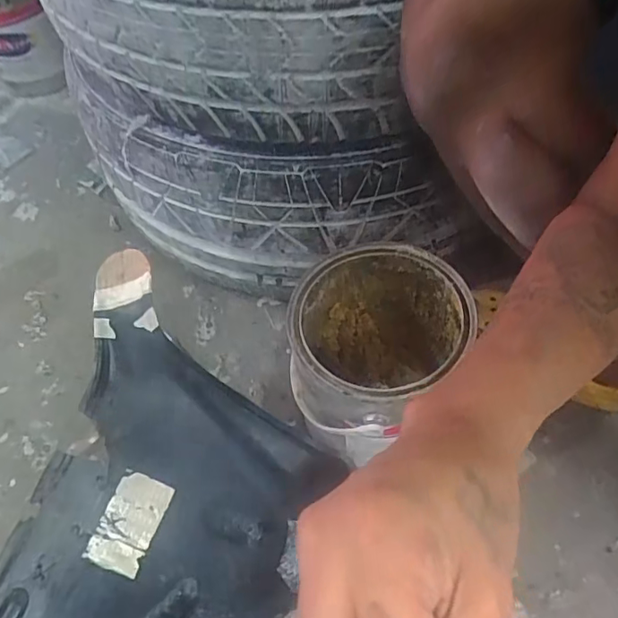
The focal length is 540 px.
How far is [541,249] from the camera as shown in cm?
33.5

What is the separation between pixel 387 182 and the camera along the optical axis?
0.533 m

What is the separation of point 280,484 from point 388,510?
39.7cm

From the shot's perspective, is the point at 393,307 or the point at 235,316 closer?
the point at 393,307

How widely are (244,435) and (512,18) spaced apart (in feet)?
1.322

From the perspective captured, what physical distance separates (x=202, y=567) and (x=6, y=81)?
92.3cm

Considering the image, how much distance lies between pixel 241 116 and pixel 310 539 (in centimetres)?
39.2

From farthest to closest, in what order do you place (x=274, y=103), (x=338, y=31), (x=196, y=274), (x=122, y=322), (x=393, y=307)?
(x=196, y=274)
(x=393, y=307)
(x=122, y=322)
(x=274, y=103)
(x=338, y=31)

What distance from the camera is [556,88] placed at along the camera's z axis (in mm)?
333

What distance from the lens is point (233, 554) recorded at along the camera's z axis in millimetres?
516

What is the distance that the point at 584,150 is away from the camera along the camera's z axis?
0.348 meters

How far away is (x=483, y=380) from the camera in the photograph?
24.3cm

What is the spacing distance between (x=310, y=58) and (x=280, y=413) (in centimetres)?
38.3

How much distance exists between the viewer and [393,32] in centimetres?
41.8

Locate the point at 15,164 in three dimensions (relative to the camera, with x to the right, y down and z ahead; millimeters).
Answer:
(-487, -240, 898)

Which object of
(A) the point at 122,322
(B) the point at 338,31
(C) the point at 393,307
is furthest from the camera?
(C) the point at 393,307

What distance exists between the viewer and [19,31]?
0.888 metres

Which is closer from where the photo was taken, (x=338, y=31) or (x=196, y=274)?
(x=338, y=31)

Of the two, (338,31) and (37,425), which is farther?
(37,425)

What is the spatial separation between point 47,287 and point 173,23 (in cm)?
45.6

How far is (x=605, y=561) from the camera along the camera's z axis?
1.756ft

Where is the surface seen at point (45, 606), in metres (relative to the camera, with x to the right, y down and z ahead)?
(-0.210, 0.237, 0.430)

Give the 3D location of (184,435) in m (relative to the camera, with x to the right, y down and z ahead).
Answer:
(-0.118, 0.120, 0.511)
